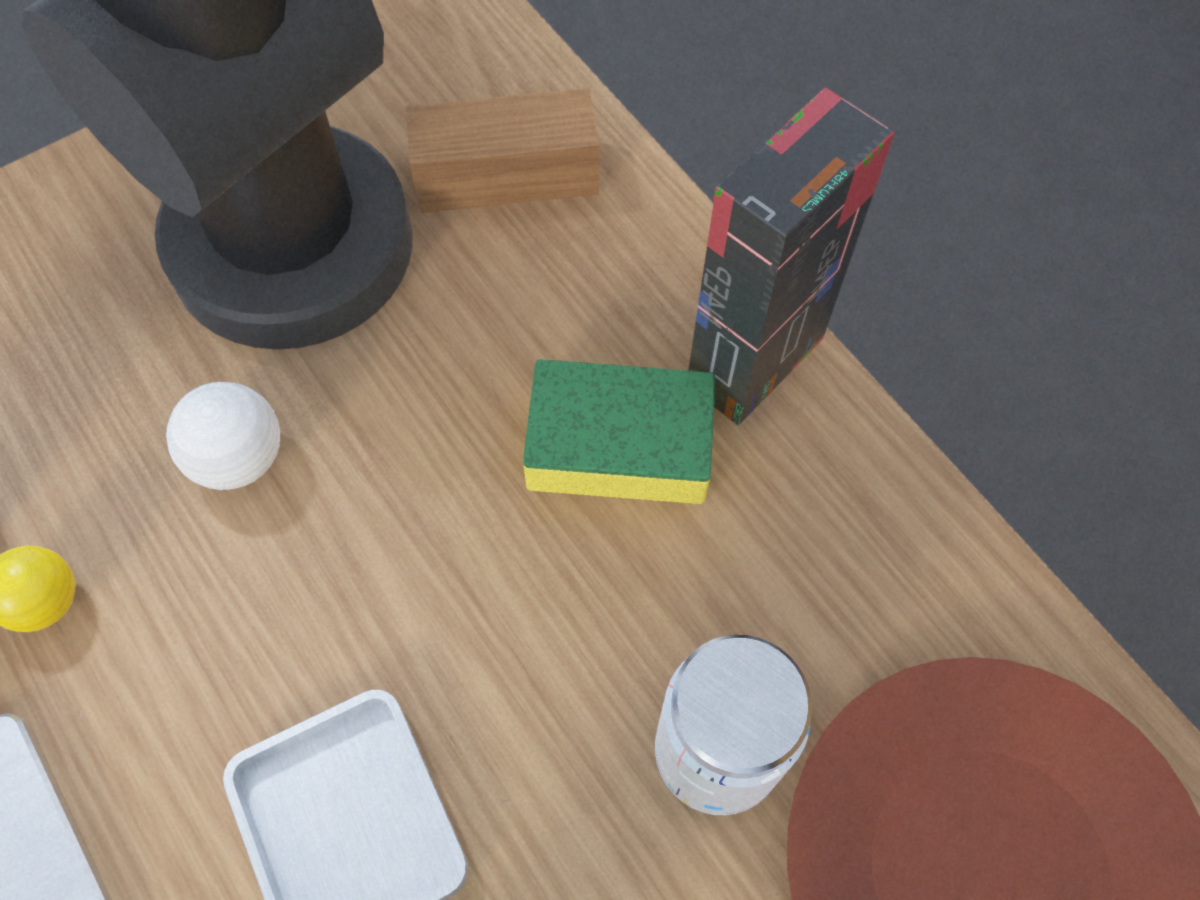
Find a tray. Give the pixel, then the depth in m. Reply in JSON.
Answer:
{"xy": [345, 810], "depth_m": 0.542}

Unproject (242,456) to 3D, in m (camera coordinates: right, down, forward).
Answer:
(-0.182, 0.003, 0.579)

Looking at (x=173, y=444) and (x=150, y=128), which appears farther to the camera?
(x=173, y=444)

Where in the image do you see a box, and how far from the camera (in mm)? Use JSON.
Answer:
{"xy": [783, 248], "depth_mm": 485}

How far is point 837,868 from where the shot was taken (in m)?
0.524

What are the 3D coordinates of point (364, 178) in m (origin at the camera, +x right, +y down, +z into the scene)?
(-0.138, -0.159, 0.666)

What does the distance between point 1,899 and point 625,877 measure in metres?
0.284

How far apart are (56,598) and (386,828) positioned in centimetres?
19.8

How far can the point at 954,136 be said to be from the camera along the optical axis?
1625 millimetres

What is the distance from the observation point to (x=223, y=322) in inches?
24.93

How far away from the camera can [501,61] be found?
29.60 inches

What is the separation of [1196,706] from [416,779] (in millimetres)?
1054

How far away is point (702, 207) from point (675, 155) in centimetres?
94.6

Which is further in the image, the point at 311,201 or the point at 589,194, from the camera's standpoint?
the point at 589,194

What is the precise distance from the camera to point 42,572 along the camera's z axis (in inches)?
21.91

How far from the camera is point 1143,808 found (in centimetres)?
53.5

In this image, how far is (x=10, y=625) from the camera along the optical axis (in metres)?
0.556

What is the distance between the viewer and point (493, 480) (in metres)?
0.620

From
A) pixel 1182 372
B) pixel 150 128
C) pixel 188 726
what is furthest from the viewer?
pixel 1182 372
